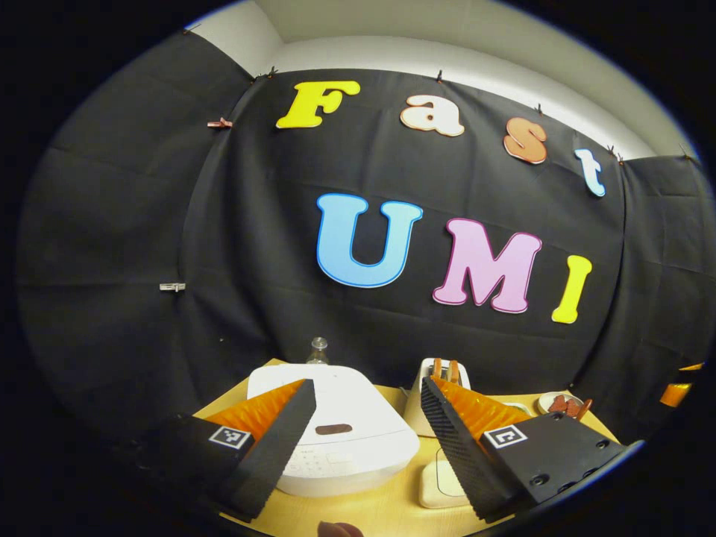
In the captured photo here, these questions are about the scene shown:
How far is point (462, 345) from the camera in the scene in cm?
71.3

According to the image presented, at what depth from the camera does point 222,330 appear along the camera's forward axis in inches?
30.88

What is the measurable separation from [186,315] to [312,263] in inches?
22.44

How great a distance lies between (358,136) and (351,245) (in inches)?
17.17

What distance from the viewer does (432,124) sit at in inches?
26.78

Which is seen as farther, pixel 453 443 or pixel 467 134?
pixel 467 134

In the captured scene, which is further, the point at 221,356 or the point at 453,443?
the point at 221,356

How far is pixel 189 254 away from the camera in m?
0.73

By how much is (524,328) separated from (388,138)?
89.6 centimetres

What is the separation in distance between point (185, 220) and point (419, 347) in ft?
3.25

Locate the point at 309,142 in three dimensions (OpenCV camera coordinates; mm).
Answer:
(-175, -504, 722)

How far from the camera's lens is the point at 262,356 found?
799 millimetres

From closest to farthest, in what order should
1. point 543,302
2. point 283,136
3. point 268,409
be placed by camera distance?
point 268,409
point 543,302
point 283,136

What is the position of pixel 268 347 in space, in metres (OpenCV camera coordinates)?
(-0.329, 0.330, 0.789)

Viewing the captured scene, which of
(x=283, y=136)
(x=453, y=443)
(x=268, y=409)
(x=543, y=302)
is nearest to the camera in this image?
(x=453, y=443)

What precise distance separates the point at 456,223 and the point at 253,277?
699 millimetres

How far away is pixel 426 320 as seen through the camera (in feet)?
2.38

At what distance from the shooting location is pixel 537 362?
675mm

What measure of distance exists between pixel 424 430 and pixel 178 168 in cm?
113.1

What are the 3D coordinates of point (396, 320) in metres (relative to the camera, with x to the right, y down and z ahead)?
(0.122, 0.188, 0.736)

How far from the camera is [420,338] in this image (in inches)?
28.77

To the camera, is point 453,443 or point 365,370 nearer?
point 453,443

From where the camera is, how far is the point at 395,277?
0.73 meters
